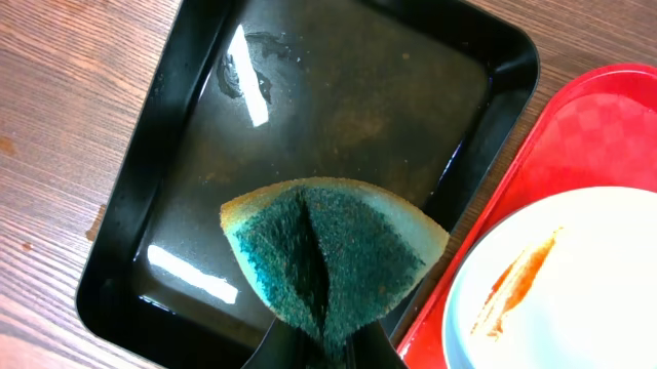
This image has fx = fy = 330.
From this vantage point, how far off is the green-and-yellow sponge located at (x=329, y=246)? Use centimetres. 7.3 centimetres
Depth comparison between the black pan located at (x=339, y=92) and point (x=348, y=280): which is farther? the black pan located at (x=339, y=92)
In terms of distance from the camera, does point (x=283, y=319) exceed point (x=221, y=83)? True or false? false
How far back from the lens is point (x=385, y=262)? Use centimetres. 7.2 centimetres
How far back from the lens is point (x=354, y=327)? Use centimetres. 6.7 centimetres
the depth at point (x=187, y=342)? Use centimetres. 23.5 centimetres
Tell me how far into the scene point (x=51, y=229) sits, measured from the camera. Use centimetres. 24.4 centimetres
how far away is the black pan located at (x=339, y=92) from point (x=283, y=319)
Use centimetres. 17.0 centimetres
